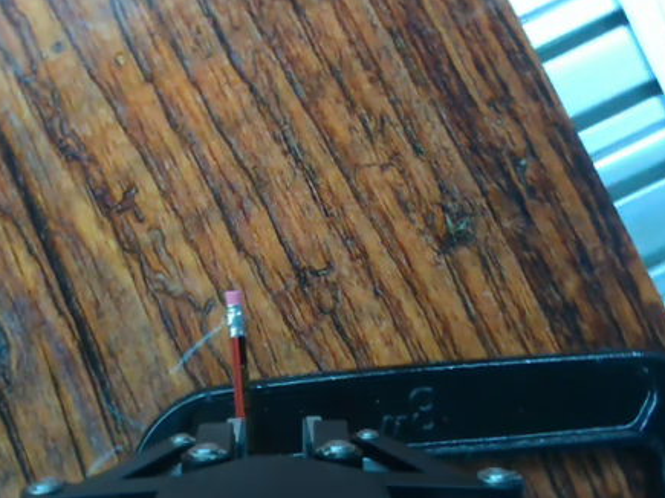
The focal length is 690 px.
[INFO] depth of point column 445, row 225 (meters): 0.35
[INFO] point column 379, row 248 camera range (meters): 0.35
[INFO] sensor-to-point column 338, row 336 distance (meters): 0.35
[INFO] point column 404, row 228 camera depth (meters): 0.35
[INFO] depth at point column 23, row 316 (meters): 0.34
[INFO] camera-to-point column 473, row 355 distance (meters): 0.35
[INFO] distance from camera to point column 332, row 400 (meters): 0.34
